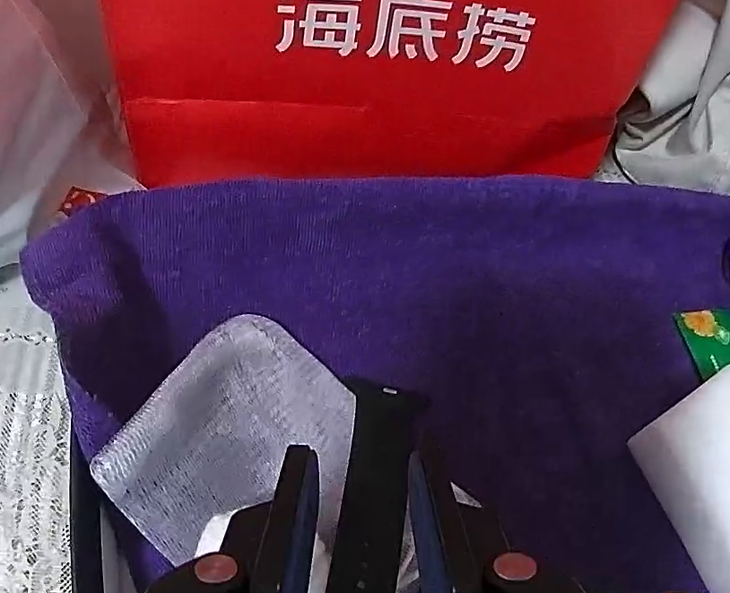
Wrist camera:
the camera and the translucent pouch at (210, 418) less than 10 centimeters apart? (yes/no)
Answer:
no
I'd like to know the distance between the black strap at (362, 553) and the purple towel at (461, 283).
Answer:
Somewhere around 11.7 centimeters.
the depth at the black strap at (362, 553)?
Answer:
14.8 centimeters, roughly.
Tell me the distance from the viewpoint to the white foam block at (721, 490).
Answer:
Maybe 15.6 centimeters.
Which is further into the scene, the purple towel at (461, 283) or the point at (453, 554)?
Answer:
The purple towel at (461, 283), it's more distant.
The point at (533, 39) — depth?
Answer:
Looks like 19.0 centimeters.
